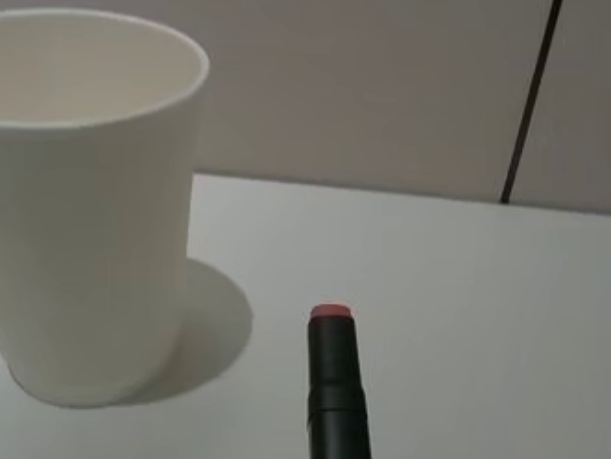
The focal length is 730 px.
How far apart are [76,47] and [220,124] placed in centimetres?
13.0

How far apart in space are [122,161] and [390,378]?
142 millimetres

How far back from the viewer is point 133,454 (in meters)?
0.25

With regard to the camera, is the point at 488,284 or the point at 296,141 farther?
the point at 296,141

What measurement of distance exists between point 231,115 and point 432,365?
0.548 feet

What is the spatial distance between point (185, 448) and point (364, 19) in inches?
8.20

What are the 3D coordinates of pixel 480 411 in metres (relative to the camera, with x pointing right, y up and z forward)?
(0.067, -0.070, 0.272)

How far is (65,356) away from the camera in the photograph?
9.31 inches

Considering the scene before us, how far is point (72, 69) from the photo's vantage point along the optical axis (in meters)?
0.26

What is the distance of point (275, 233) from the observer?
13.95 inches

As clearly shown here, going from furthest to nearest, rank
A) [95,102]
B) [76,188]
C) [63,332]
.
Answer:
[95,102], [63,332], [76,188]

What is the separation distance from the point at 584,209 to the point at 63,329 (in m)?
0.28

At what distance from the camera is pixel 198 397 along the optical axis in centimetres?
27.0

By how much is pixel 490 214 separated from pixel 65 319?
231 millimetres

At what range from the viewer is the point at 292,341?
0.970 feet

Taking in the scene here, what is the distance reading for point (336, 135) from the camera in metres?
0.38

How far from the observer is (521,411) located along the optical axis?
27.4cm

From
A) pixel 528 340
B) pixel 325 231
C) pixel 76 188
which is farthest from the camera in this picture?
pixel 325 231

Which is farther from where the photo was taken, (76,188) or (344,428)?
(76,188)

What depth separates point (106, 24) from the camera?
0.824 feet

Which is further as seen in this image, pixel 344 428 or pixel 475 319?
pixel 475 319

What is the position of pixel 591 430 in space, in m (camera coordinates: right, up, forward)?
(0.109, -0.076, 0.268)

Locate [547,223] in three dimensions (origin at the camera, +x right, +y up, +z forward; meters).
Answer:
(0.125, 0.003, 0.374)
